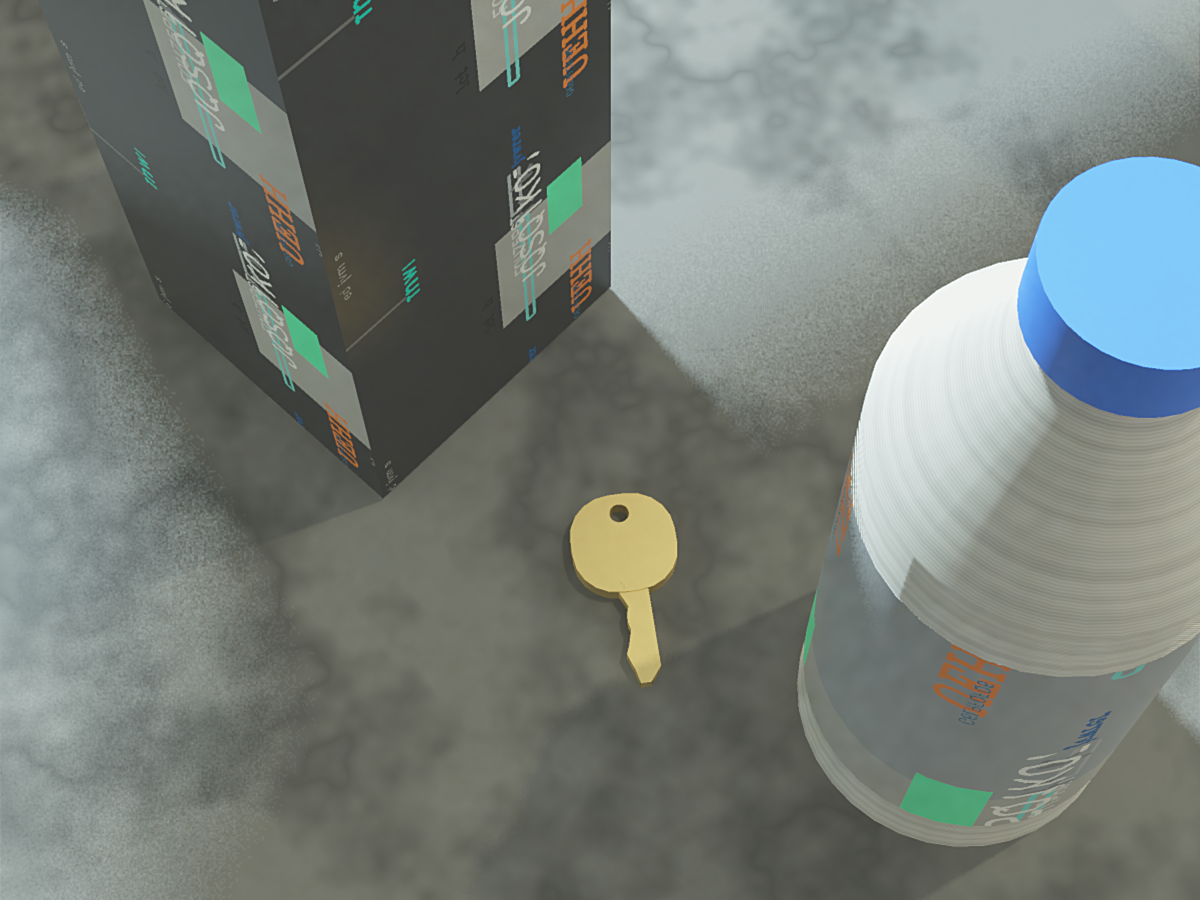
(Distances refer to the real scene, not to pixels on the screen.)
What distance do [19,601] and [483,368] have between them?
0.104 meters

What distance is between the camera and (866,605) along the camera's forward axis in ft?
1.030

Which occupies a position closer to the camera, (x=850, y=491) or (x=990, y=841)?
(x=850, y=491)

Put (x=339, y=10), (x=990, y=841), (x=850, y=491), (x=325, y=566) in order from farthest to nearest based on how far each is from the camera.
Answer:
(x=325, y=566) → (x=990, y=841) → (x=850, y=491) → (x=339, y=10)

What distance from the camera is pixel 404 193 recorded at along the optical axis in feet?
1.094

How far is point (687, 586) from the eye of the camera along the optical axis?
40.5 centimetres

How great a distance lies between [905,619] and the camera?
11.88 inches

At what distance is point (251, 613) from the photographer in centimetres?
40.3

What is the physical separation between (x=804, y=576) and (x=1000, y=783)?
75mm

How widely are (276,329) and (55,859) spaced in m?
0.108

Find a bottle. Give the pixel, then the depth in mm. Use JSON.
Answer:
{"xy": [1018, 522], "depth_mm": 271}

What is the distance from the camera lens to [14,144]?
0.451 meters

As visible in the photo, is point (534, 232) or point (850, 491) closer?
point (850, 491)

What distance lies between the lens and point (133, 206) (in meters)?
0.393

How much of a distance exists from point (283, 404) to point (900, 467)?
0.567ft

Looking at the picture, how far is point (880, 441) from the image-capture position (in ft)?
0.945

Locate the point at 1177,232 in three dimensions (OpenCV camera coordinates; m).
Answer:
(0.071, -0.027, 0.248)

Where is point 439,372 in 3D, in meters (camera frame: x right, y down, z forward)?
(-0.031, -0.015, 0.393)
